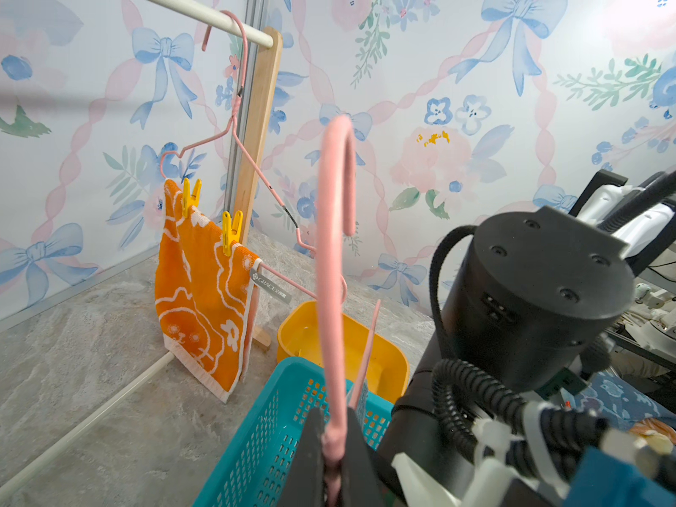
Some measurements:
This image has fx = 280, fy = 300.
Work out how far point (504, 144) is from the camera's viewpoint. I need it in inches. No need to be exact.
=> Approximately 26 inches.
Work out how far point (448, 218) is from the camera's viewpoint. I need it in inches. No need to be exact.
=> Approximately 30 inches.
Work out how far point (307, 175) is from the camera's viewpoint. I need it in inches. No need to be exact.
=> Approximately 32 inches.
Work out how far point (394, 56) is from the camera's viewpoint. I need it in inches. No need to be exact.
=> Approximately 26 inches.
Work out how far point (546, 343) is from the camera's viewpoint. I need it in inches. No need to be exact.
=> Approximately 4 inches.
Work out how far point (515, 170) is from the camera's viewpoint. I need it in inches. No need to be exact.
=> Approximately 27 inches.
